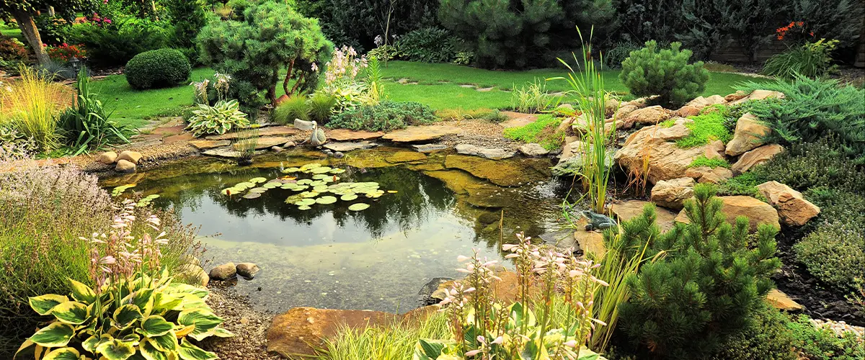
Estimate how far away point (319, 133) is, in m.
6.930
